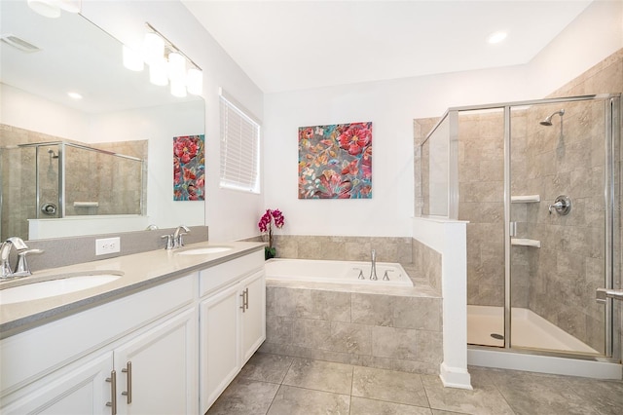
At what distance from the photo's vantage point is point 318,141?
2959 millimetres

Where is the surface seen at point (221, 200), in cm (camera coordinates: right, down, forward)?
(-80, -7, 223)

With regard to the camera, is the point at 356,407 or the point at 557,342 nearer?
the point at 356,407

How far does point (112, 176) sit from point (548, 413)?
2.75m

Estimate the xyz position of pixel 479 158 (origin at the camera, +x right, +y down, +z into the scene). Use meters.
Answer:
(1.73, -0.51, 2.59)

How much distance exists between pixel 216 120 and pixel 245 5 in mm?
855

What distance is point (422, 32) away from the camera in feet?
6.78

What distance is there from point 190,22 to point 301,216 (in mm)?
2047

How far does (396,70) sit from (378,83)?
252 mm

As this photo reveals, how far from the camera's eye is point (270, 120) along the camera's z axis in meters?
3.11

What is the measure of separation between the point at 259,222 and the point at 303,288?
3.85ft

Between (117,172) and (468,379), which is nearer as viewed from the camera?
(117,172)

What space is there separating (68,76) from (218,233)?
1.36 meters

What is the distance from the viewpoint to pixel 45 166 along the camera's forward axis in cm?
105

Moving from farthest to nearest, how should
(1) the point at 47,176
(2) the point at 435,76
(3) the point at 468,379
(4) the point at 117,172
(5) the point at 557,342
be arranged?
(2) the point at 435,76 → (5) the point at 557,342 → (3) the point at 468,379 → (4) the point at 117,172 → (1) the point at 47,176

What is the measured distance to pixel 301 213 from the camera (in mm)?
3037

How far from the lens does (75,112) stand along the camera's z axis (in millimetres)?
1175

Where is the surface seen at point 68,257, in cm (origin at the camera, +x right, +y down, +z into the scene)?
(-108, 22, 112)

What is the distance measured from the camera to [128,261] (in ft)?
4.03

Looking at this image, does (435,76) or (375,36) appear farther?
(435,76)

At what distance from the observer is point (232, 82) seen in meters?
2.42

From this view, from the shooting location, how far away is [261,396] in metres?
1.53

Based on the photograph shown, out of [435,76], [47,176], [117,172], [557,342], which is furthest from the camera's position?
[435,76]
